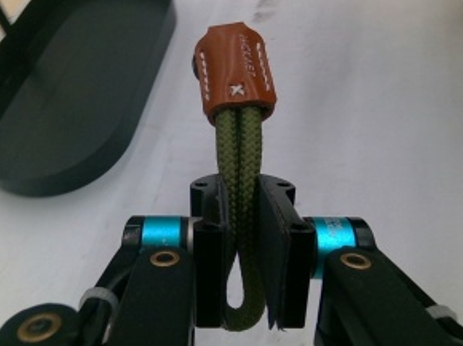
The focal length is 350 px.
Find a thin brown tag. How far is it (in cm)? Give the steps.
Pixel: (230, 56)
Endpoints: (201, 80), (266, 67)
Size in the image = sqrt((266 - 201)^2 + (80 - 67)^2) = 66 px
Physical size ≈ 1.9 cm
Distance from the camera = focal length * physical size / size in the image = 350 * 1.9 / 66 = 10.1 cm
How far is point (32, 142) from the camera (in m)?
0.313
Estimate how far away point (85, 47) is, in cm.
37.0
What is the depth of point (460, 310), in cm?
22.3
